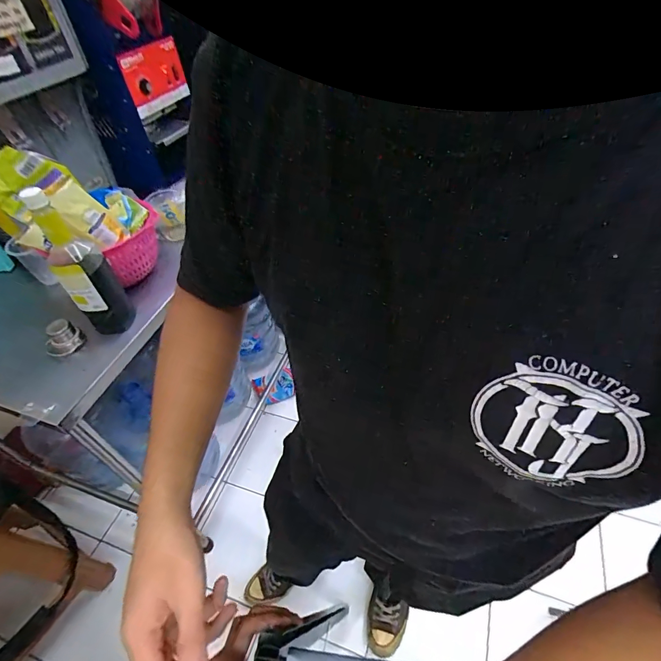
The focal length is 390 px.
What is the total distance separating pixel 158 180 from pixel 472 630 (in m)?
1.422

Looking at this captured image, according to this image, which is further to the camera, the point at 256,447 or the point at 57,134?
the point at 256,447

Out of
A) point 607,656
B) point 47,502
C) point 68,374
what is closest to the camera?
point 607,656

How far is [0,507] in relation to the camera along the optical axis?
42.51 inches

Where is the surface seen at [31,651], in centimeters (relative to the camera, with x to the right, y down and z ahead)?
(-71.5, 76.7, 92.4)

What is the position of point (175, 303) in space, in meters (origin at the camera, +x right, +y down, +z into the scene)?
(-0.171, -0.030, 0.428)

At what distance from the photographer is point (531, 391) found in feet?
0.560

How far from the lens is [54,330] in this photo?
0.666m

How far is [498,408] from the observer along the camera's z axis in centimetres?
18.5

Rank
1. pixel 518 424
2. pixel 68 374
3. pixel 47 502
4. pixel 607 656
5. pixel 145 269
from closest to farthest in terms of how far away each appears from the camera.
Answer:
pixel 518 424 → pixel 607 656 → pixel 68 374 → pixel 145 269 → pixel 47 502

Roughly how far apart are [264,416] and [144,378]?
480 millimetres

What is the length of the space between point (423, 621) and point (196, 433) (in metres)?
0.961

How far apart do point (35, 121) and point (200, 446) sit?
2.597 feet

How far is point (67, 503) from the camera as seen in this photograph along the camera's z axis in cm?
115.0

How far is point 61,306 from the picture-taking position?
89.0 cm

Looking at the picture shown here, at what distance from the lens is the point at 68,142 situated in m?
0.842

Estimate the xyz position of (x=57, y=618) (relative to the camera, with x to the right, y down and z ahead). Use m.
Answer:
(-0.692, 0.728, 0.979)

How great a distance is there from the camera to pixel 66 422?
0.613 meters

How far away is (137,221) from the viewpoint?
2.559ft

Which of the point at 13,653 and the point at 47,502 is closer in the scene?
the point at 13,653

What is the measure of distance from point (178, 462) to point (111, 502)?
112.8 cm

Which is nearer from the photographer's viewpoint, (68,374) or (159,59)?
(68,374)

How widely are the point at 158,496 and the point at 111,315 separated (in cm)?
43.6
